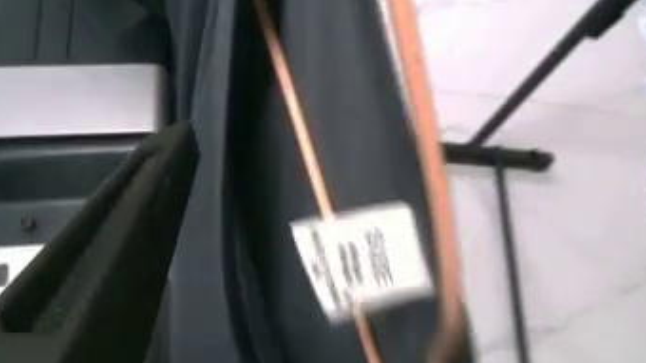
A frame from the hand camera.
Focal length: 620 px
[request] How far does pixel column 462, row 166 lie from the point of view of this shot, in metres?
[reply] 1.271 metres.
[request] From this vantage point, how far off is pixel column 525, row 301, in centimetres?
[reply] 118.3 centimetres.
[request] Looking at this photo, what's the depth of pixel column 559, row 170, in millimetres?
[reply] 1322 millimetres.
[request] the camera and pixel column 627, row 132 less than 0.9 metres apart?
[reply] No.
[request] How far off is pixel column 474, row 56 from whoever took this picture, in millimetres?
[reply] 1394 millimetres.
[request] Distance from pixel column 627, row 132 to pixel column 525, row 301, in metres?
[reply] 0.532 metres.
